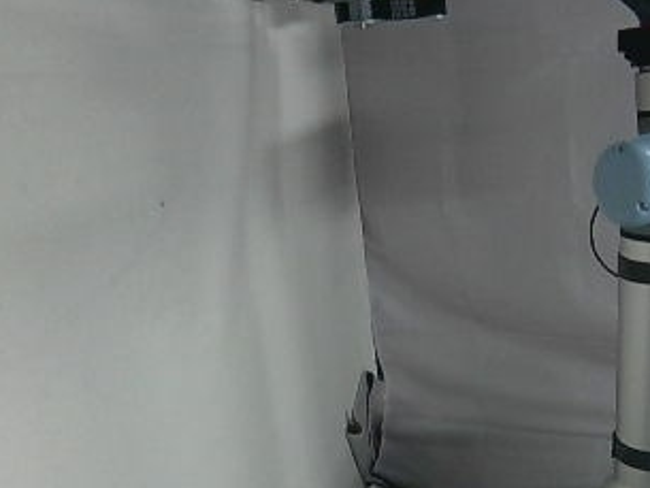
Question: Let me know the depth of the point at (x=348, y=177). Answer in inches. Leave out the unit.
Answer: 53.9

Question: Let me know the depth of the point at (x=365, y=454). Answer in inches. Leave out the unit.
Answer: 53.2

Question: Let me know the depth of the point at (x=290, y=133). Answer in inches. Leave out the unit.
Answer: 45.3

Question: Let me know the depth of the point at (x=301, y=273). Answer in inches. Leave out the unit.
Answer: 45.5

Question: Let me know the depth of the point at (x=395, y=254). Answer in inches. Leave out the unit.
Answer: 56.0

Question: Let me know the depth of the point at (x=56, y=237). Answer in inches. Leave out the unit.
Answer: 26.8

